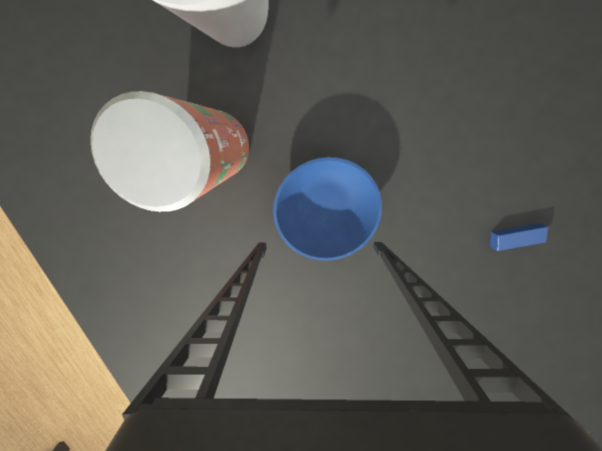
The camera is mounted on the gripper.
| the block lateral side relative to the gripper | right |
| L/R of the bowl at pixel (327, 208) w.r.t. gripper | right |
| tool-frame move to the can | left 0.088 m; up 0.073 m; back 0.032 m |
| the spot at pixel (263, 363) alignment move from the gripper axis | left 0.069 m; down 0.230 m |
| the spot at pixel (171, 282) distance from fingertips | 0.219 m |
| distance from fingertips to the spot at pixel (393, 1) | 0.221 m |
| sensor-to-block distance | 0.270 m |
